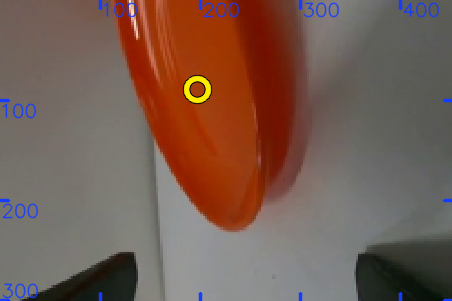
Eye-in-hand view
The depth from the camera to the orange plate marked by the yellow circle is 20.9 cm.
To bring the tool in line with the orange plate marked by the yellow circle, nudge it left.
